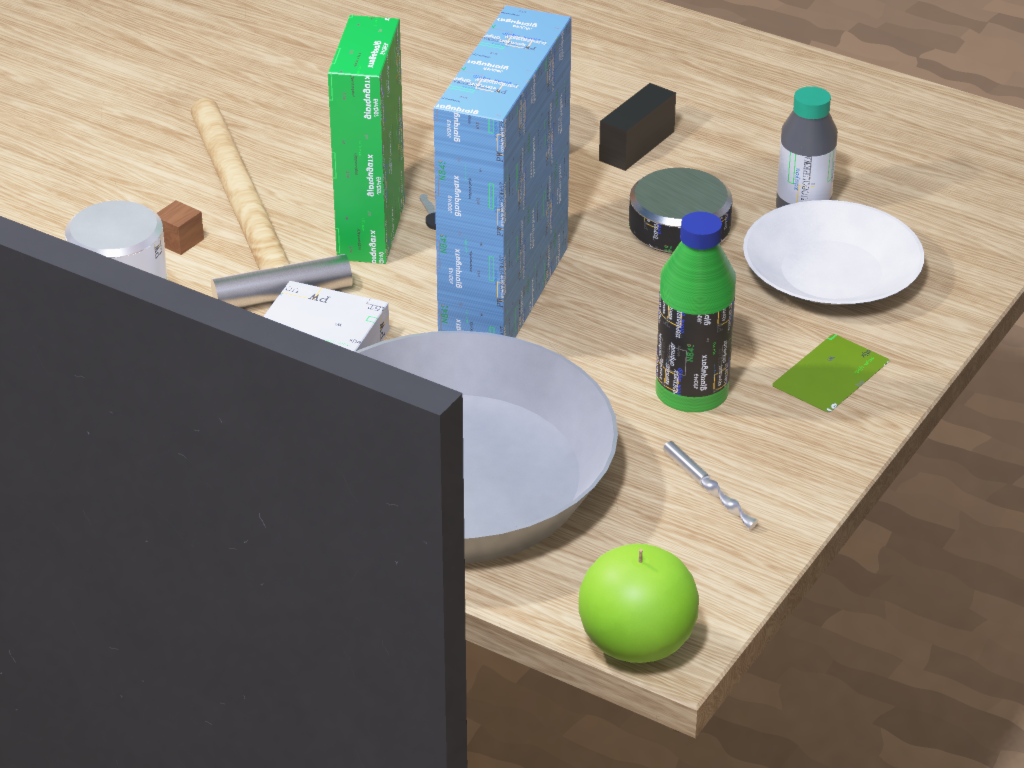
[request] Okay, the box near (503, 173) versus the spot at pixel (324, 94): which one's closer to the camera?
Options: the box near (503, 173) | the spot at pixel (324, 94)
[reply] the box near (503, 173)
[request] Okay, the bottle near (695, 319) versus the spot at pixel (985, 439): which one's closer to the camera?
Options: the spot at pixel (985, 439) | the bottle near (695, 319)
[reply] the bottle near (695, 319)
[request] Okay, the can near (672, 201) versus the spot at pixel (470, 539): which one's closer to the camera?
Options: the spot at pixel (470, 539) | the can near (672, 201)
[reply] the spot at pixel (470, 539)
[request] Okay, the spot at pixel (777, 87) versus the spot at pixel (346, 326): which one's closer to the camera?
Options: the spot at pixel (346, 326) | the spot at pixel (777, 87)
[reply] the spot at pixel (346, 326)
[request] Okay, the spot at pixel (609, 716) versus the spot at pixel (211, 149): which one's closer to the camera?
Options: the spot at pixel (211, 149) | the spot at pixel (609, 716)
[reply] the spot at pixel (211, 149)
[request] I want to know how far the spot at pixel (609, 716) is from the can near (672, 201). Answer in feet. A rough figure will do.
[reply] 2 ft
